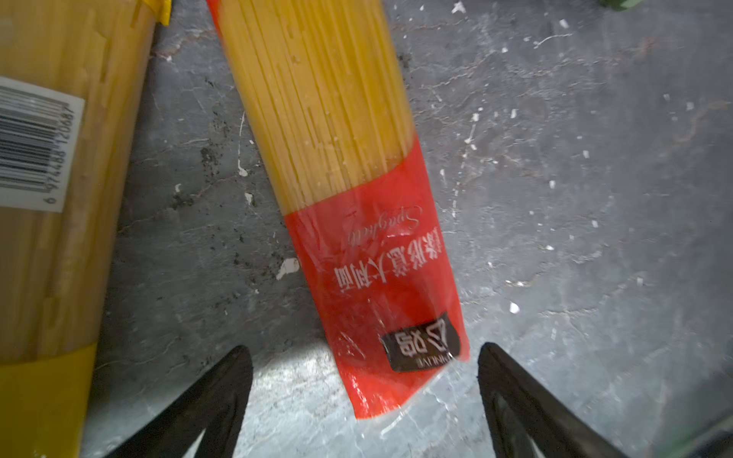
Is it the red bag near (377, 278) or the spot at (498, 384) that's farther from the camera?
red bag near (377, 278)

Tell me the distance from the camera to the spot at (183, 105). I need it in millimetres. A rough figure will do. Digits only.
120

Say which is nearer to the lens: the spot at (179, 262) or the spot at (478, 179).
spot at (179, 262)

Can you measure the spot at (281, 410) to the red bag near (377, 278) in millimetres? A rough figure will do. Digits only.
83

What is the distance between the spot at (173, 166) and the spot at (415, 110), measured point to point in millimetres? A rough figure will do. Digits only.
135

Estimate depth: the spot at (281, 410). I need it in millimetres. A rough figure will do. Digits only.
129

What is the distance between the camera and the spot at (173, 166) in millimetres? A rough figure will do. Digits only.
118

